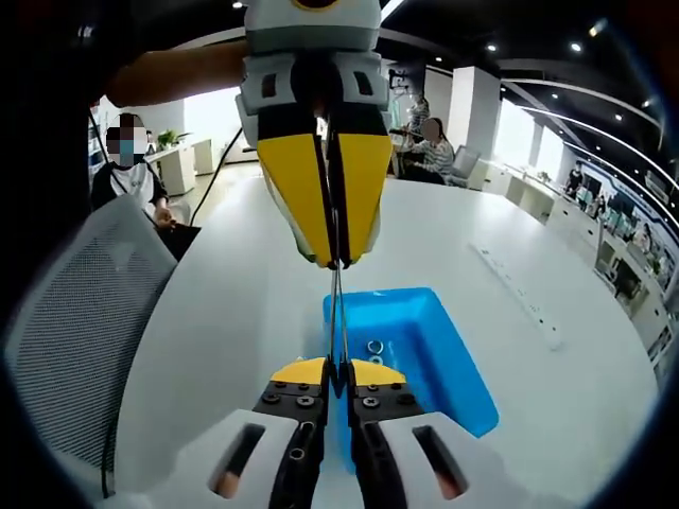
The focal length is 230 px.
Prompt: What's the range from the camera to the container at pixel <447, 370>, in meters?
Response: Its depth is about 0.185 meters.

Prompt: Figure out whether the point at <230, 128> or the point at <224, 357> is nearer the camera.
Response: The point at <224, 357>, I think.

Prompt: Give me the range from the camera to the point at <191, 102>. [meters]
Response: It's 2.798 meters away.

